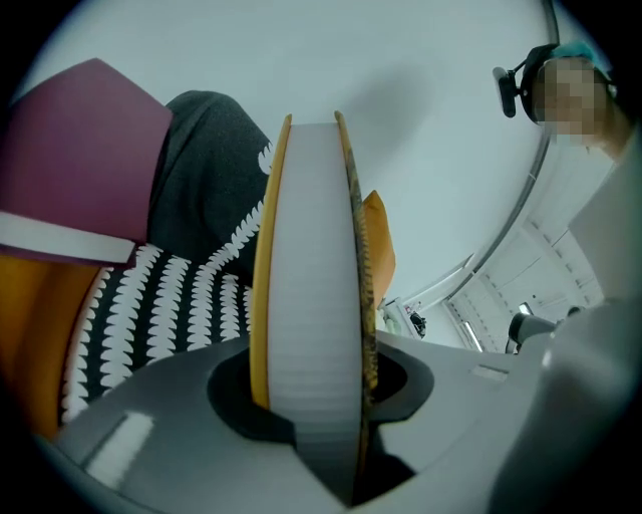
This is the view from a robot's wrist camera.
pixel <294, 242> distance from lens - 8.2cm
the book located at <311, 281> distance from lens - 7.6cm
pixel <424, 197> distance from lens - 52.3cm
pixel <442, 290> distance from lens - 277.7cm
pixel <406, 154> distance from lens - 37.1cm
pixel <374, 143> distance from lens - 32.8cm
